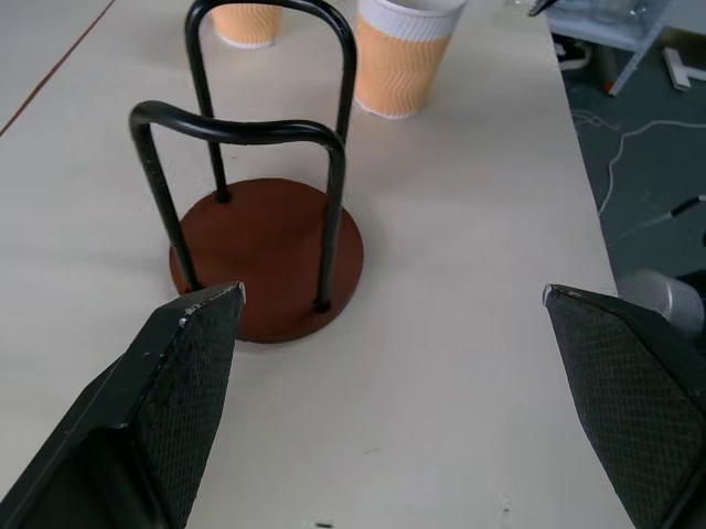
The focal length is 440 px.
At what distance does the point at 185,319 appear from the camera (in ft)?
0.24

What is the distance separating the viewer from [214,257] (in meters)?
0.22

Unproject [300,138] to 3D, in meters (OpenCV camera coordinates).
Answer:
(-0.014, -0.035, 0.120)

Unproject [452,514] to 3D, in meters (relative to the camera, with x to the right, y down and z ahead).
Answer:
(0.042, 0.104, 0.181)

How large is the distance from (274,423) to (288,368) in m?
0.03

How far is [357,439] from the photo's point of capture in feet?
0.63

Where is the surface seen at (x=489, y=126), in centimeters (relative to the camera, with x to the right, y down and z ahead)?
(10.2, -10.4, 32.2)

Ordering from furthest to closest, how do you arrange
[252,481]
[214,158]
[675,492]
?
[214,158] > [252,481] > [675,492]

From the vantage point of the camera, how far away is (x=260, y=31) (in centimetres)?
32.3

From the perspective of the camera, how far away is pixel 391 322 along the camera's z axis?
0.734 ft

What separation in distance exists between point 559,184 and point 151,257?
264 mm

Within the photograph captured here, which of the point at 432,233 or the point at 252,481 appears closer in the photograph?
the point at 252,481

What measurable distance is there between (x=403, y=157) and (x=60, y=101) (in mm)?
223

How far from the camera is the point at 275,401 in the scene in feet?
0.64

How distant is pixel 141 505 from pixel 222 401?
0.03 metres

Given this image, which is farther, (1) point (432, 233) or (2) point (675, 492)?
(1) point (432, 233)

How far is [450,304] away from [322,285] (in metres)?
0.08

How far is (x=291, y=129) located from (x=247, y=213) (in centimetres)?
12.9

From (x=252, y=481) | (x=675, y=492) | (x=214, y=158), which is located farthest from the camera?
(x=214, y=158)

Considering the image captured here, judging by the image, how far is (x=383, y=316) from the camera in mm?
225

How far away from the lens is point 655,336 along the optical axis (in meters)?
0.07

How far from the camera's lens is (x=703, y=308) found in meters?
0.40
